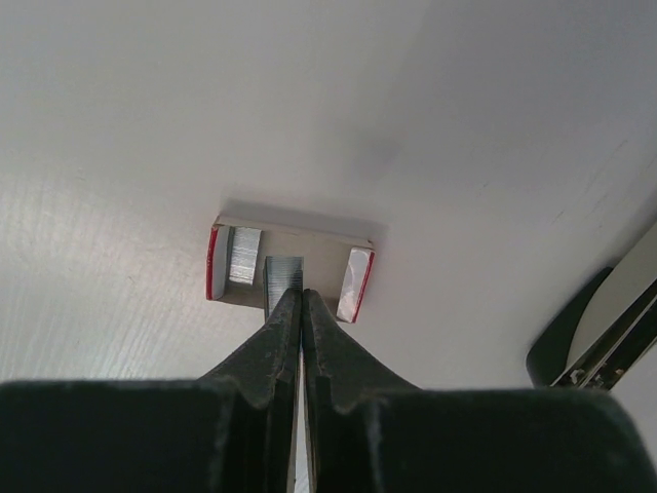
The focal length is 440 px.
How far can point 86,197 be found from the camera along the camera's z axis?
0.181 m

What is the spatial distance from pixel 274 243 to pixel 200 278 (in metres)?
0.039

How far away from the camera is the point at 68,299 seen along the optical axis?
0.203 metres

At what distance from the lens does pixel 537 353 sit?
0.210 meters

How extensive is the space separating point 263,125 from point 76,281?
0.116m

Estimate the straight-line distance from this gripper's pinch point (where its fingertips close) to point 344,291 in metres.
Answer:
0.053

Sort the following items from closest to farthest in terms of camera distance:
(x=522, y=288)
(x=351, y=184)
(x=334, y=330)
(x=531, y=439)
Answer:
(x=531, y=439) < (x=334, y=330) < (x=351, y=184) < (x=522, y=288)

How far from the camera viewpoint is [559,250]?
7.70 inches

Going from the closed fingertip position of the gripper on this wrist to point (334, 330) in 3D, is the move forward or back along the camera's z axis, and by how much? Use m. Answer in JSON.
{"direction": "back", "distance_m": 0.046}

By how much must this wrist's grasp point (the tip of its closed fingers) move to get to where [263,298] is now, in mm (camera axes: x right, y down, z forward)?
(-20, 6, 50)

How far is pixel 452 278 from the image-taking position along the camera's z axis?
7.91 inches

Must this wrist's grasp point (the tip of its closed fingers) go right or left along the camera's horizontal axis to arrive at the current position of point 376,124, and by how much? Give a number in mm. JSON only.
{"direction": "right", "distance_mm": 28}

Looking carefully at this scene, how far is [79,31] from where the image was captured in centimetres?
15.4

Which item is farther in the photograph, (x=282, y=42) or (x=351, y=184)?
(x=351, y=184)

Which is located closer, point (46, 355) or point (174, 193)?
point (174, 193)

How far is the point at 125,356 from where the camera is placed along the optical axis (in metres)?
0.218

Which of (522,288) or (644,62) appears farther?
(522,288)

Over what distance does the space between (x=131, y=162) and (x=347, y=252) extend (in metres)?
0.097

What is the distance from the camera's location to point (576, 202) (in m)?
0.186

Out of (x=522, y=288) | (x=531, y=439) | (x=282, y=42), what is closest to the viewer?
(x=531, y=439)

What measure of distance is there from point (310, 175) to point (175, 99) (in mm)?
60

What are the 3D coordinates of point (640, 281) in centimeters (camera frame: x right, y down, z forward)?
(12.3, 1.4, 17.9)

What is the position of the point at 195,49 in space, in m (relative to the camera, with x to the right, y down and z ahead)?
(-0.049, -0.072, 0.158)

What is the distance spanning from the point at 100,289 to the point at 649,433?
0.964 ft

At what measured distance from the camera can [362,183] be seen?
181mm

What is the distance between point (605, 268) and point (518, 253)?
1.57 inches

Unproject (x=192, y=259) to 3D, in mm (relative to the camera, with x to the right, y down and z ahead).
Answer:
(-61, 6, 195)
